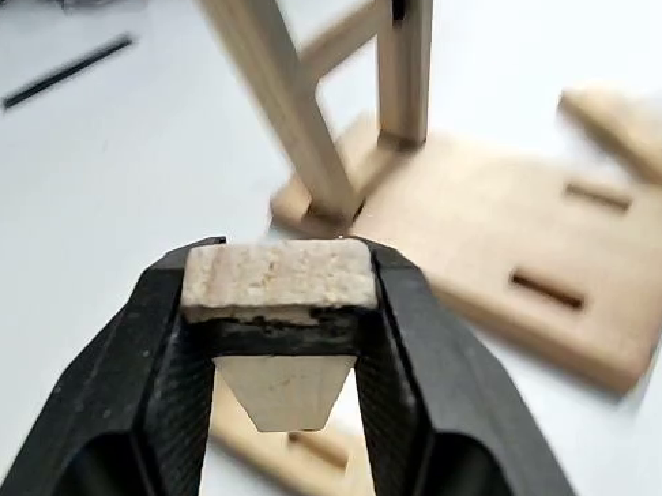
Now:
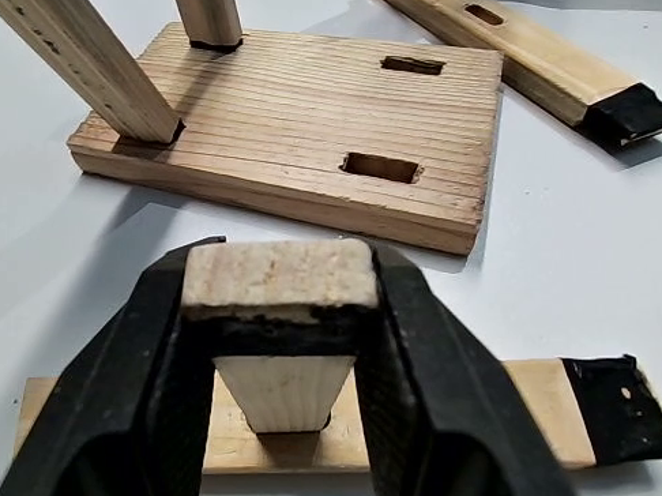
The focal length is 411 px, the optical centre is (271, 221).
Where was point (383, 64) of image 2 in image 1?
[565, 190]
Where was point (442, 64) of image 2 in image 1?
[628, 201]
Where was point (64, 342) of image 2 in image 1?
hidden
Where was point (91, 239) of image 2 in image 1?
hidden
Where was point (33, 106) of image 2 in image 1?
[240, 159]
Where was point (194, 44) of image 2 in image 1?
[382, 134]
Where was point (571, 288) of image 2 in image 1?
out of view
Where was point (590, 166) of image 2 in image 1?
out of view
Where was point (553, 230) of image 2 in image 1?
out of view
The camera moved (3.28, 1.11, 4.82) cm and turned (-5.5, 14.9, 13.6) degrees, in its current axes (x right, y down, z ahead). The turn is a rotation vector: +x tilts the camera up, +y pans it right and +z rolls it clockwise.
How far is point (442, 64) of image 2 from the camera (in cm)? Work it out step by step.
Same point in image 1: (628, 201)
Lens distortion: small
With the camera's turn undone = (628, 201) rotated by (5.5, -14.9, -13.6) degrees = (461, 107)
Disparity in y = 107 − 64 = 43 px
Pixels from centre = 107 − 221 = -114 px
Depth = (focal length × move down − pixels from centre × move ahead) ÷ disparity = (411 × 1.11 − (-114) × 4.82) ÷ 43 = (456.21 − (-549.48)) ÷ 43 = 1005.69 ÷ 43 = 23.4 cm
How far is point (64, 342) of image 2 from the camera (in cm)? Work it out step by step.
Same point in image 1: hidden, so can't triangulate
Estimated depth ≈ 18.9 cm
